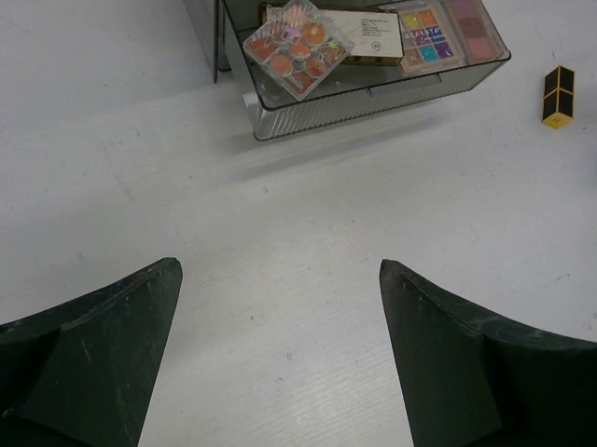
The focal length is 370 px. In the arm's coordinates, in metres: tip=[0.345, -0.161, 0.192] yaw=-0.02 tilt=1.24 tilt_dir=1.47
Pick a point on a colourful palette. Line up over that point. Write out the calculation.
Colourful palette: pixel (430, 48)
Where the gripper would land: (241, 315)
Gap right in the picture: about 0.166 m
Gap up in the picture: about 0.252 m
Picture right, in the arm's axes = (cos(yaw), sin(yaw)) = (cos(-0.02), sin(-0.02)) = (1.000, -0.020)
Picture up, in the arm's axes = (-sin(yaw), cos(yaw)) = (0.020, 1.000)
Move = gap right * picture right + gap up * picture up = 0.166 * (1.000, -0.020) + 0.252 * (0.020, 1.000) = (0.171, 0.249) m
New position = tip + move = (0.345, -0.161) + (0.171, 0.249) = (0.516, 0.088) m
Length of the move = sqrt(0.171^2 + 0.249^2) = 0.302 m
Lined up to begin with (within 0.02 m)? 0.302 >= 0.02, so no
